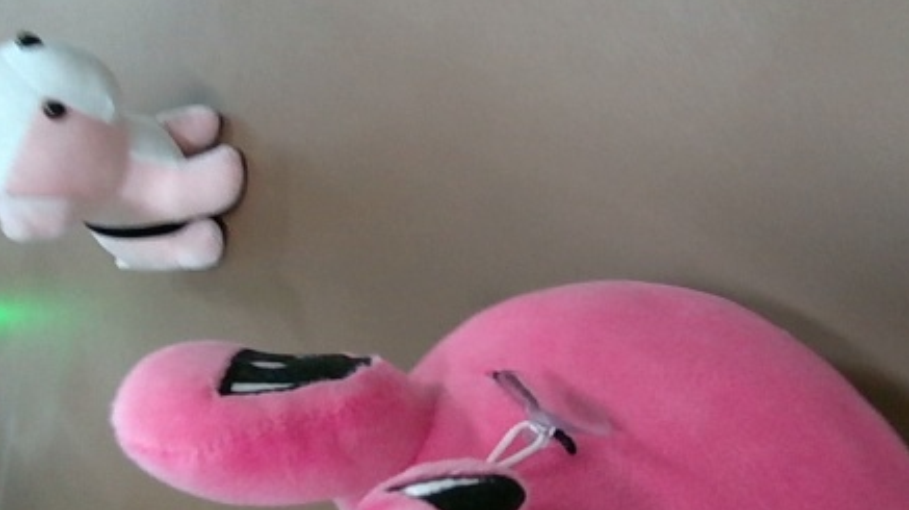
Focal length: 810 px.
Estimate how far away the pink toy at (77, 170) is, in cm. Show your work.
Real size ≈ 10.1 cm
Endpoints: (56, 235), (109, 75)
Size in the image = √((109 − 56)² + (235 − 75)²) = 169 px
Depth = focal length × real size ÷ size in the image = 810 × 10.1 ÷ 169 = 48.4 cm
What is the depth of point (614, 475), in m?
0.17
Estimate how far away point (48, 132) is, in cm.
44.9
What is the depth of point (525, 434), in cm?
19.0
